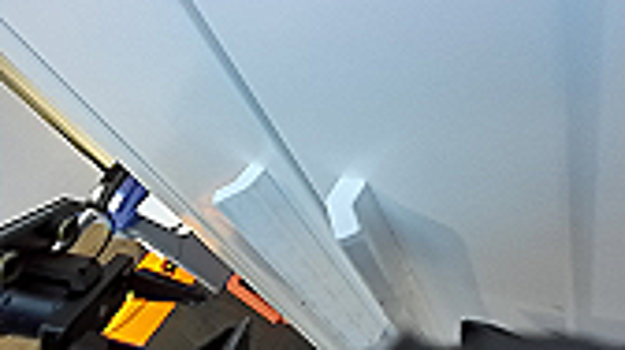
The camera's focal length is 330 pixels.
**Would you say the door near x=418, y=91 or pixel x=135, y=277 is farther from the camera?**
pixel x=135, y=277

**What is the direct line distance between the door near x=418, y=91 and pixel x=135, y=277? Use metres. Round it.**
0.31 metres

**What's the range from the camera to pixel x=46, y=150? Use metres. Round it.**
1.71 metres

